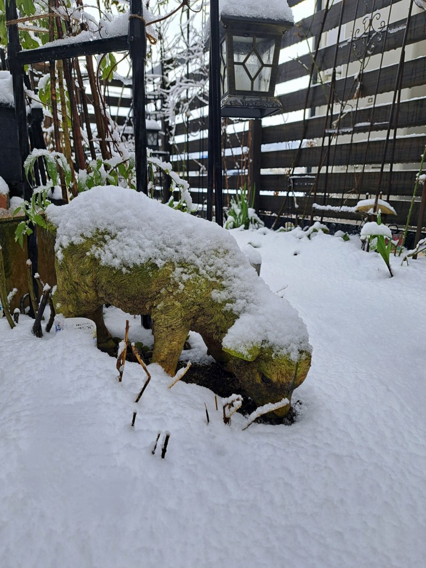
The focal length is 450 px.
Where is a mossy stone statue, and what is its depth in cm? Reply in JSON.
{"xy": [176, 288], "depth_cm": 61.6}
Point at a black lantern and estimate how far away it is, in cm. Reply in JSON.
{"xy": [249, 66], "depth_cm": 106.3}
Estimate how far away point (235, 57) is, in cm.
105.4
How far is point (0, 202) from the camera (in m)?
0.933
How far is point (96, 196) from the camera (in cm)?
66.3
